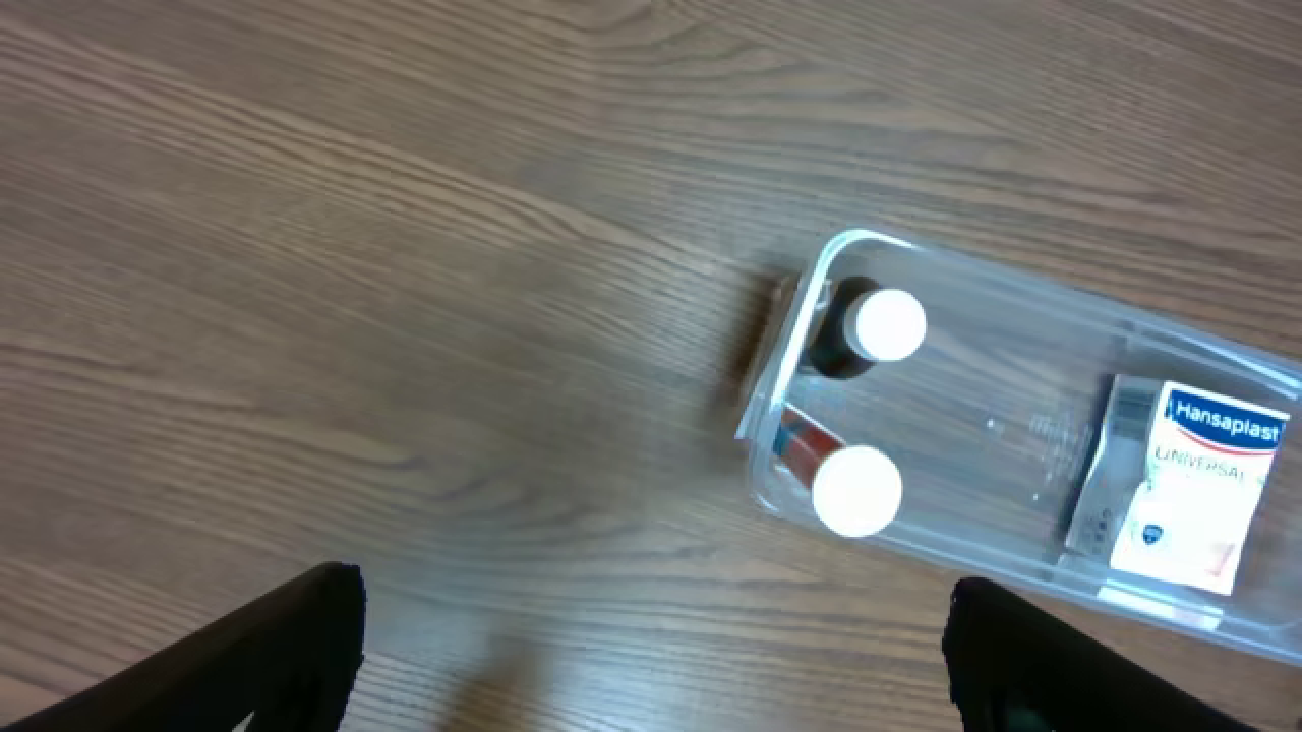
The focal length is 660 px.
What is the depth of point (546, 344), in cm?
37.8
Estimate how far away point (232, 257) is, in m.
0.366
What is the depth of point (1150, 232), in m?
0.394
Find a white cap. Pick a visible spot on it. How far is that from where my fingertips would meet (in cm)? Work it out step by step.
Where the fingertips would meet: at (646, 601), depth ≈ 9.5 cm
White cap: at (857, 489), depth ≈ 24.7 cm
Ahead = object depth - fingertip depth = 24.7 - 9.5 = 15.2 cm
Right of the fingertips ≈ 7.7 cm
Down from the fingertips ≈ 1.2 cm
Distance = √(ahead² + right² + down²) = √(15.2² + 7.7² + 1.2²) = 17.1 cm
